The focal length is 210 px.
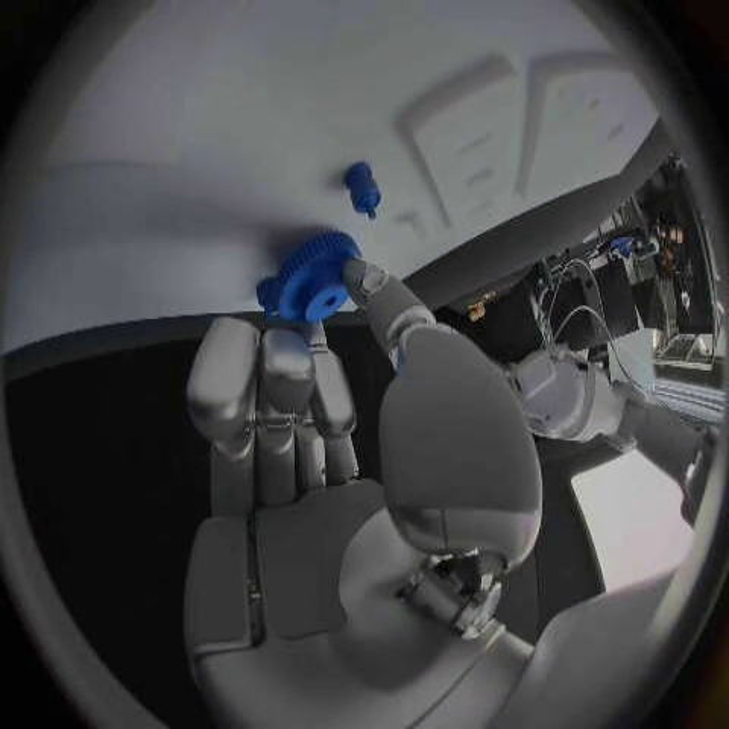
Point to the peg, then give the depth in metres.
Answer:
[363, 186], 0.077 metres

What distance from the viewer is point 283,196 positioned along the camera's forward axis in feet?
0.26

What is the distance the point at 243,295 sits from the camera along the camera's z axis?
139mm

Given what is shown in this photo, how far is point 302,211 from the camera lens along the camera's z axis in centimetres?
9.2

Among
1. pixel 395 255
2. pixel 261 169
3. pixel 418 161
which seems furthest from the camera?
pixel 395 255

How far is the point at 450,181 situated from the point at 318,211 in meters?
0.08

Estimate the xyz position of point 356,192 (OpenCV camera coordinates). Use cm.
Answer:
(-0.1, -6.0, 7.8)

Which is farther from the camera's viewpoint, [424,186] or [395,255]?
[395,255]

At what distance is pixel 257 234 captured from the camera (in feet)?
0.30

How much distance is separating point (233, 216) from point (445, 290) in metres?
0.42

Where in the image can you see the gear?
[312,280]

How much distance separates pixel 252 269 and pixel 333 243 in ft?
0.18

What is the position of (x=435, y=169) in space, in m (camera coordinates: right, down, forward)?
(0.039, -0.079, 0.082)

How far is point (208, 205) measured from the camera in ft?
0.20

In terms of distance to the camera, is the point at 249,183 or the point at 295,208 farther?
the point at 295,208

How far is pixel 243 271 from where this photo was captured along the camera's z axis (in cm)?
11.4

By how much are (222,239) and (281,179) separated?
0.133 ft

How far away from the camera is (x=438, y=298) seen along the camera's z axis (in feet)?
1.48

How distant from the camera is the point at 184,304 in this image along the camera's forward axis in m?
0.11
